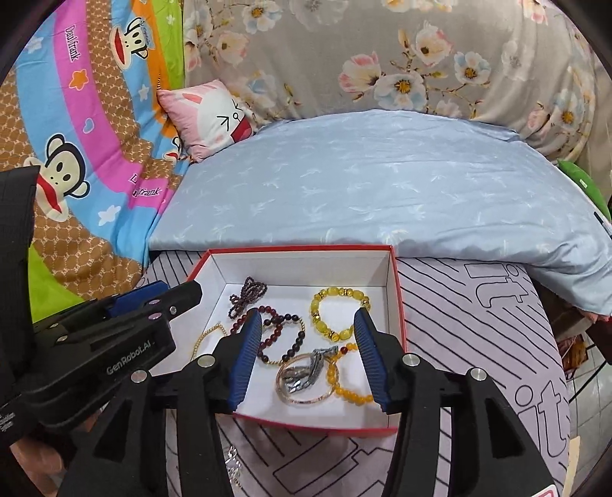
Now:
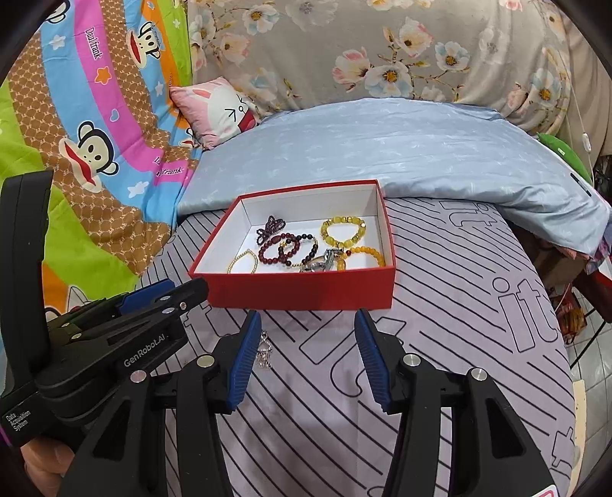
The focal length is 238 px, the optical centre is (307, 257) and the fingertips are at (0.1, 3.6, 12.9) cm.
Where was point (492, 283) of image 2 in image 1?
[515, 394]
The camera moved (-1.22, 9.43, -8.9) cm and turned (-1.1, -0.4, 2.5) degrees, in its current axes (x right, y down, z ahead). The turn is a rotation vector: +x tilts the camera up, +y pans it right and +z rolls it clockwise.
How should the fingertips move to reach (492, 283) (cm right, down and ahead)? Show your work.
In image 1: (515, 394)
Lens distortion: too large to triangulate
Depth ≈ 22.6 cm
Right of the camera ≈ 22.9 cm
Down from the camera ≈ 3.2 cm
Offset = (right, down, depth) - fingertips = (22.9, 3.2, 22.6) - (0.1, 3.6, 12.9) = (22.8, -0.4, 9.7) cm
Would closing now pinch that exact spot? no
